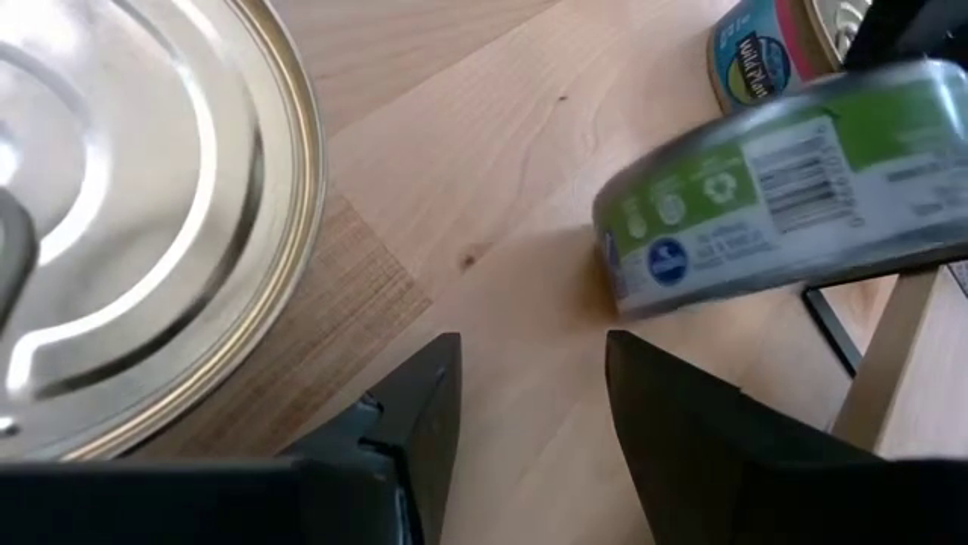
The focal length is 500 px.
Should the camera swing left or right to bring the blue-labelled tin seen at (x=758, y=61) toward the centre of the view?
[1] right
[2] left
1
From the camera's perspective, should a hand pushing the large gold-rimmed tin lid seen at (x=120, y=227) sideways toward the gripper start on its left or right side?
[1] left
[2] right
1
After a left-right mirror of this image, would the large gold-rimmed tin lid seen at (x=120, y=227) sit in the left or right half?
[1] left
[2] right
2
